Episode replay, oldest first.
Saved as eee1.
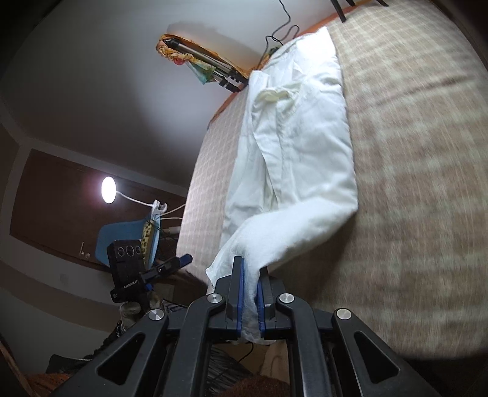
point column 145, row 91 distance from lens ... 63.0 centimeters
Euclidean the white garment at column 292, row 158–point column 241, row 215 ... 12.1 centimeters
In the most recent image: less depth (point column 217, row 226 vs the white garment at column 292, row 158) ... The white garment at column 292, row 158
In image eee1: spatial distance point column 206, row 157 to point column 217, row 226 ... 32.0 centimeters
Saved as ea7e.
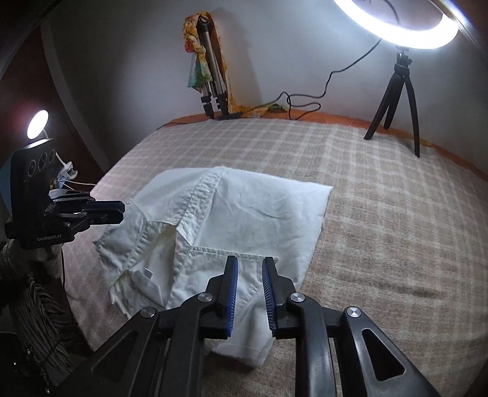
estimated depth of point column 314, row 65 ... 32.3 centimeters
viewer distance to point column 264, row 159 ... 30.4 centimeters
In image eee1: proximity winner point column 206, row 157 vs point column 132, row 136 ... Point column 206, row 157
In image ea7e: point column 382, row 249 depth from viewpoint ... 16.2 centimeters
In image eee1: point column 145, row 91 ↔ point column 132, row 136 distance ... 47.9 centimeters
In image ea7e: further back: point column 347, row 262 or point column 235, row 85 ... Point column 235, row 85
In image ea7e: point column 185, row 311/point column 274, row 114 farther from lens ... Point column 274, row 114
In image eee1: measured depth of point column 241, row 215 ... 30.1 centimeters
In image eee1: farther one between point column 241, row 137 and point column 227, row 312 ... Point column 241, row 137
